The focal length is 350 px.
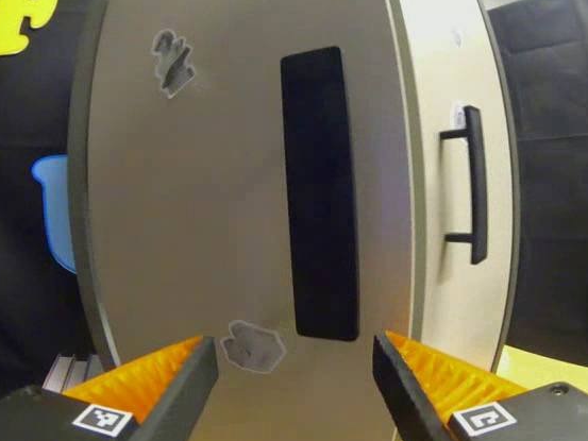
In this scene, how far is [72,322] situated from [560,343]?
146.5cm

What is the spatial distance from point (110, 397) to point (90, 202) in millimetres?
227

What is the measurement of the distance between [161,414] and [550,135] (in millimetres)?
1279

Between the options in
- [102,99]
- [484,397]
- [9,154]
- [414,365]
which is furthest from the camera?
[9,154]

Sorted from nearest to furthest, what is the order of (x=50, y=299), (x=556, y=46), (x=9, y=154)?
(x=9, y=154), (x=50, y=299), (x=556, y=46)

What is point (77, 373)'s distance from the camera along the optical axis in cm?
41.2

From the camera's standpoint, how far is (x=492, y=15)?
97.1 cm

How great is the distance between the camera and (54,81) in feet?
1.96

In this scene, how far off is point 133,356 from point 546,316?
1220 mm

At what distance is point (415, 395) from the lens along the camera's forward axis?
9.2 centimetres

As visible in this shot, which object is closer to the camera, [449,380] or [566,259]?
[449,380]

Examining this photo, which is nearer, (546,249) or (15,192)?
(15,192)

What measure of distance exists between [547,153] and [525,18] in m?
0.62

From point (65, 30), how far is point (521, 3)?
1.59m

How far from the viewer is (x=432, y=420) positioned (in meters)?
0.08

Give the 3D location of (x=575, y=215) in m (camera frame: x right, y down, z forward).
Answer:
(0.917, 0.017, 0.832)

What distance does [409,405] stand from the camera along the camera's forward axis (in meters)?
0.09

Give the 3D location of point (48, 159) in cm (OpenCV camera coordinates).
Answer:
(-56.2, -13.7, 61.9)

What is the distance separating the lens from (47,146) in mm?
613

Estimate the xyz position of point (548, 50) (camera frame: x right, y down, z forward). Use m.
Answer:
(0.933, -0.661, 0.824)

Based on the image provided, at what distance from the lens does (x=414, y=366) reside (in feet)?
0.37

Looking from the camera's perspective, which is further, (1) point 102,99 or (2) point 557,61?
(2) point 557,61

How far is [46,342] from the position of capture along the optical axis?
630mm
